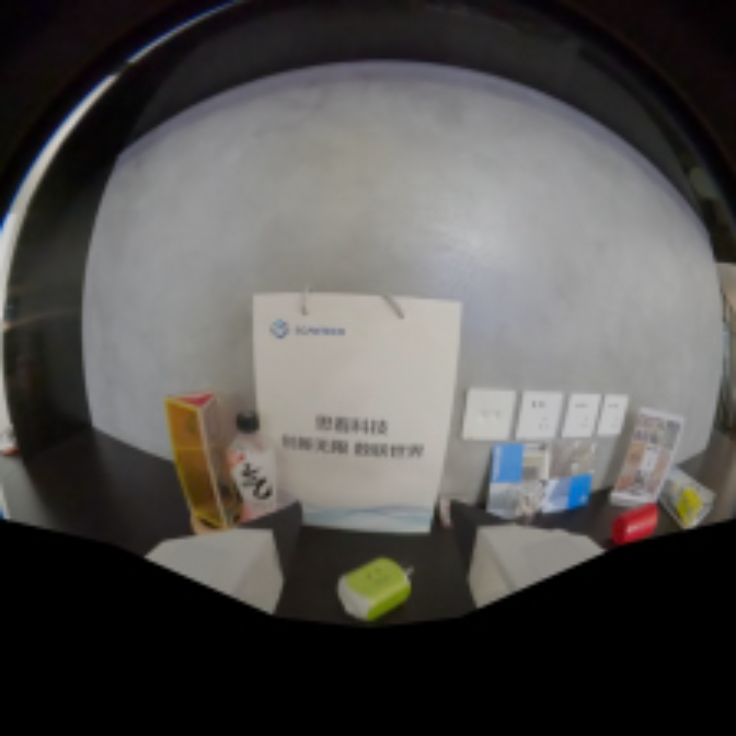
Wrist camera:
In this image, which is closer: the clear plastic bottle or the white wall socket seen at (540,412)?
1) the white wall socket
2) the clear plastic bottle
2) the clear plastic bottle
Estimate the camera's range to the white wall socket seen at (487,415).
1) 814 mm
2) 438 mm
2) 438 mm
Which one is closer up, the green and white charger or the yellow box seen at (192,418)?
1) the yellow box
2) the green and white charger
2) the green and white charger
